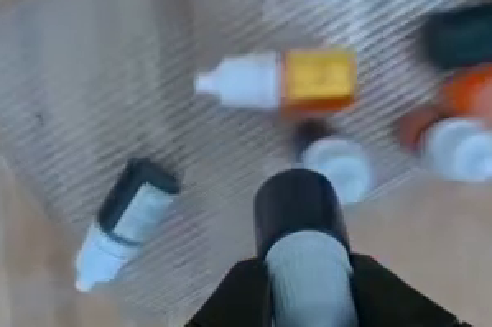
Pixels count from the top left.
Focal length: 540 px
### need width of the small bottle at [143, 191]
A grasp on the small bottle at [143, 191] requires a jaw opening of about 1.8 cm.

